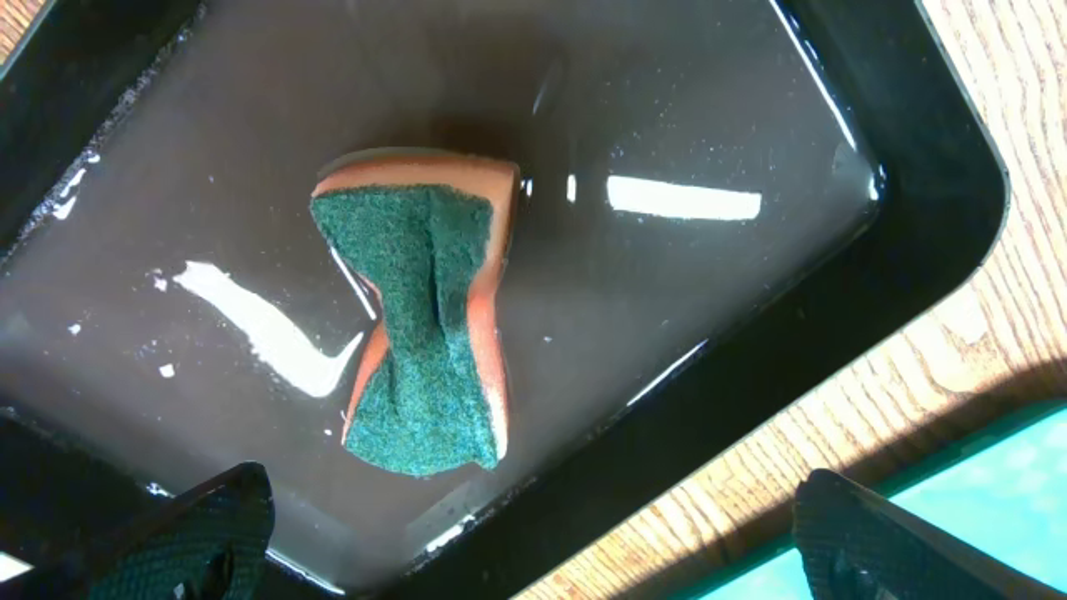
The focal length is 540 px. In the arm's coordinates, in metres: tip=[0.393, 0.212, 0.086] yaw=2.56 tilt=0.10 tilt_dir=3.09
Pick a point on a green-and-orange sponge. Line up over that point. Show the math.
Green-and-orange sponge: at (417, 325)
Where the gripper would land: (511, 299)
Error right in the image ≈ -0.025 m
Error up in the image ≈ 0.006 m (as if seen from straight overhead; perspective puts the point's pixel below the landing spot)
Image right, in the arm's axes = (cos(yaw), sin(yaw)) = (cos(2.56), sin(2.56)) = (-0.836, 0.549)
Image up, in the arm's axes = (-sin(yaw), cos(yaw)) = (-0.549, -0.836)
Move = error right × image right + error up × image up = -0.025 × (-0.836, 0.549) + 0.006 × (-0.549, -0.836) = (0.018, -0.019) m
Target = tip + move = (0.393, 0.212) + (0.018, -0.019) = (0.411, 0.193) m
Length of the move = √(0.018² + (-0.019)²) = 0.026 m
Lined up before the move (within 0.02 m)? 0.026 ≥ 0.02, so no
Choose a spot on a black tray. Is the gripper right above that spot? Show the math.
Black tray: at (909, 184)
Where the gripper would land: (511, 299)
Error right in the image ≈ 0.114 m
Error up in the image ≈ 0.039 m
Image right, in the arm's axes = (cos(yaw), sin(yaw)) = (cos(2.56), sin(2.56)) = (-0.836, 0.549)
Image up, in the arm's axes = (-sin(yaw), cos(yaw)) = (-0.549, -0.836)
Move = error right × image right + error up × image up = 0.114 × (-0.836, 0.549) + 0.039 × (-0.549, -0.836) = (-0.117, 0.030) m
Target = tip + move = (0.393, 0.212) + (-0.117, 0.030) = (0.276, 0.242) m
Length of the move = √((-0.117)² + 0.030²) = 0.121 m
Lined up (within 0.02 m)? 0.121 ≥ 0.02, so no
